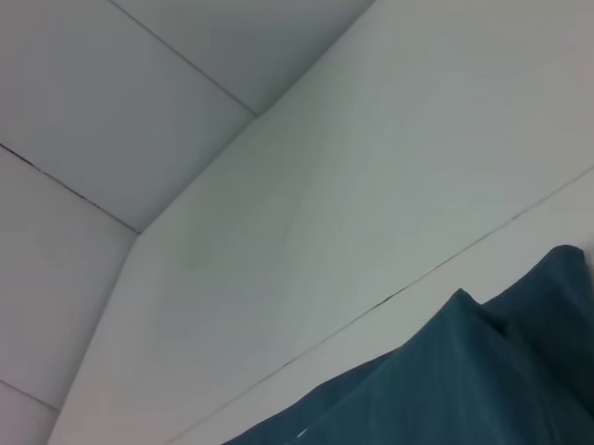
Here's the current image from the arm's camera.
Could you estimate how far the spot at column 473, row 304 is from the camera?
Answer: Roughly 39.9 centimetres.
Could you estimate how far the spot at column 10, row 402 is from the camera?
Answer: Roughly 100.8 centimetres.
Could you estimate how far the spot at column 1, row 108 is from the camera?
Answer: Roughly 112.4 centimetres.
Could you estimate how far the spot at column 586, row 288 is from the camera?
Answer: Roughly 35.1 centimetres.
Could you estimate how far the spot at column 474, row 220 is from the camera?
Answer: Roughly 46.7 centimetres.
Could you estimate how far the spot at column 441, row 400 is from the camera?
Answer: Roughly 38.0 centimetres.
